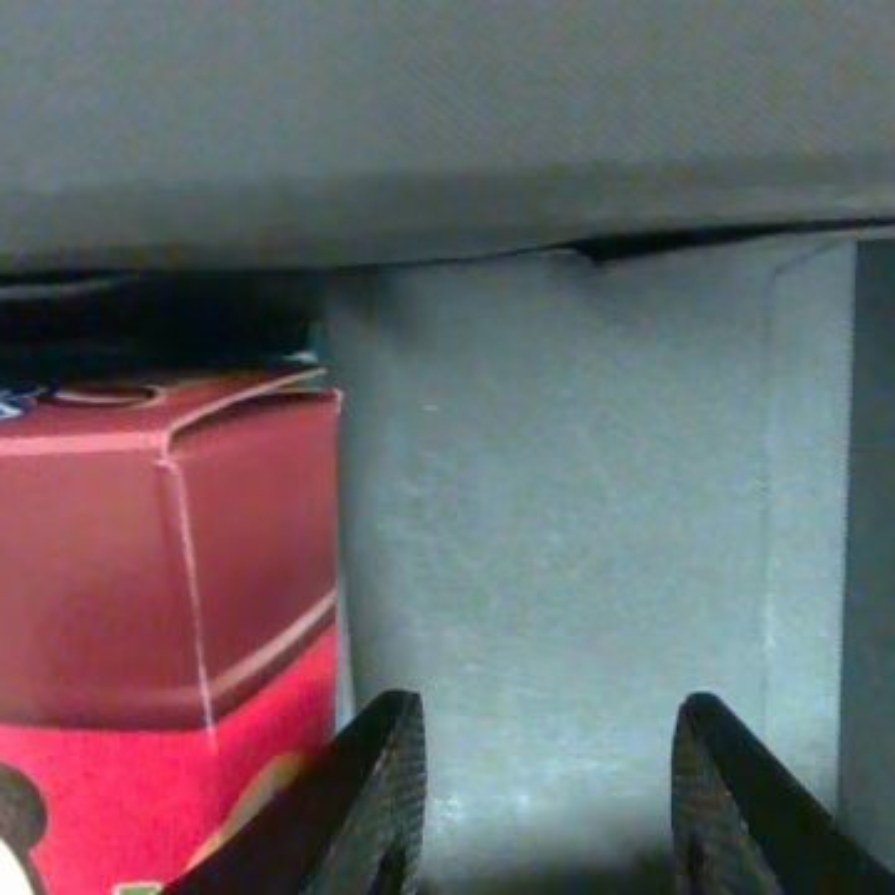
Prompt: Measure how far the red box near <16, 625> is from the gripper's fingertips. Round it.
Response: Roughly 2 inches

